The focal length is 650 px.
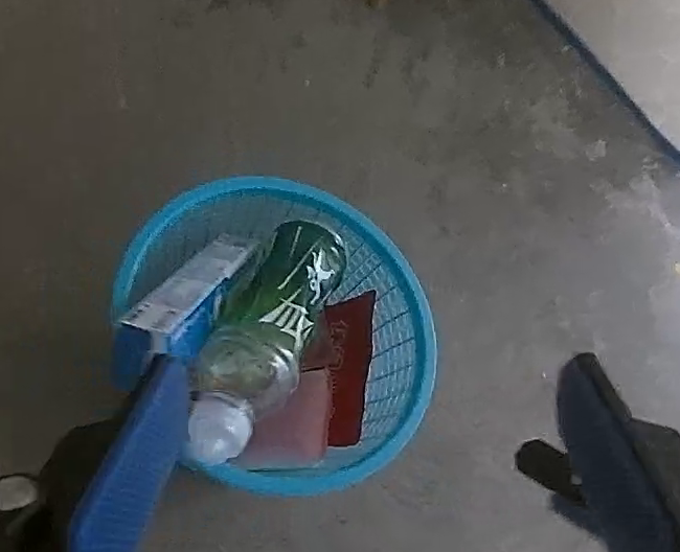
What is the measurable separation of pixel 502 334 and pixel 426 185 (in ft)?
0.792

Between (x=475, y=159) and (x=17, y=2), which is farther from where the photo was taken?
(x=475, y=159)

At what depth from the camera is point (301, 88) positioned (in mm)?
904

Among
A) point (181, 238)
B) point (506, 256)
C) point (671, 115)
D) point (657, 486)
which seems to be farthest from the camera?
point (671, 115)

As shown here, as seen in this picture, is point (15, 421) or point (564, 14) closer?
point (15, 421)

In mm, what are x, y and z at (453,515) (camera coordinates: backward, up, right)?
(-720, -288, 132)

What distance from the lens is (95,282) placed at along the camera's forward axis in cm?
66.3

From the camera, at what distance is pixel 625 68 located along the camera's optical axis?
1254mm

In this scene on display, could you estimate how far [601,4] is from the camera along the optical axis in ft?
3.956

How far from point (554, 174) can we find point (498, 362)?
1.306 ft

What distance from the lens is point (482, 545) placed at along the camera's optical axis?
71.9 centimetres

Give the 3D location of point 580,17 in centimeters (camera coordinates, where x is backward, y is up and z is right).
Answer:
(-125.5, 55.9, 52.8)

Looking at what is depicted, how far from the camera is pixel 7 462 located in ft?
1.787

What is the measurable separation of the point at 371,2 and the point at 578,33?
0.529m

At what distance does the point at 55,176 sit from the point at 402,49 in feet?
2.028

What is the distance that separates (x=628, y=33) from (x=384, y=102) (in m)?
0.647

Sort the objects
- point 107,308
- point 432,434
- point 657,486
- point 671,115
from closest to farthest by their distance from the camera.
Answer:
1. point 657,486
2. point 107,308
3. point 432,434
4. point 671,115

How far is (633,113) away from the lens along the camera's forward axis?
1275mm

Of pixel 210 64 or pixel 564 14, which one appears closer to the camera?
pixel 210 64

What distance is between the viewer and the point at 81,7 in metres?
0.794

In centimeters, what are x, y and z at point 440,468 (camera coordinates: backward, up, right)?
(-74.3, -23.4, 11.9)

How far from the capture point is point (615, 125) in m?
1.221

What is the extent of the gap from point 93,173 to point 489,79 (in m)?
0.719
